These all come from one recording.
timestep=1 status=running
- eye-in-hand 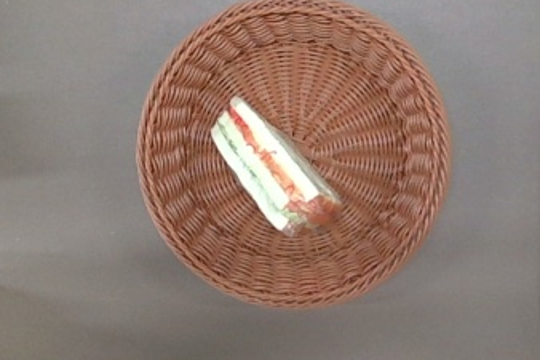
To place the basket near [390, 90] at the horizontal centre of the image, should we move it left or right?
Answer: Left.
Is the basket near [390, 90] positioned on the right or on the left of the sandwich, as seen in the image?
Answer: Right.
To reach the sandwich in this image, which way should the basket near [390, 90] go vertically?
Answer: Down.
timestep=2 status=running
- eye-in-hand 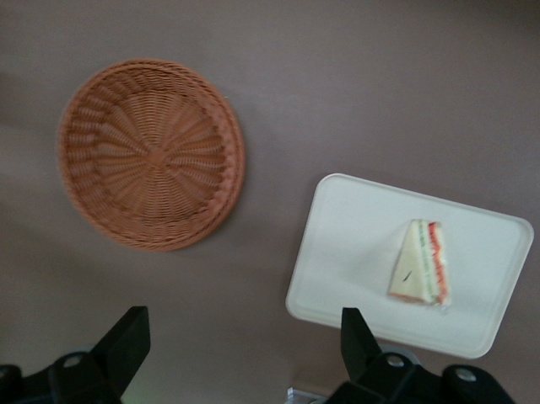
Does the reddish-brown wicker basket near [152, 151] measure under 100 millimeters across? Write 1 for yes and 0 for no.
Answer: 0
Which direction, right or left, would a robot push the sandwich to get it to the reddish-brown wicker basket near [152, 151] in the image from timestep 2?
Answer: Left.
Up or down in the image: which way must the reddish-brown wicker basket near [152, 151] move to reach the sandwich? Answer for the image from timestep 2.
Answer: Down.
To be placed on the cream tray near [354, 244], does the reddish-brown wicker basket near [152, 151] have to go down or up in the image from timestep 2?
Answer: Down.
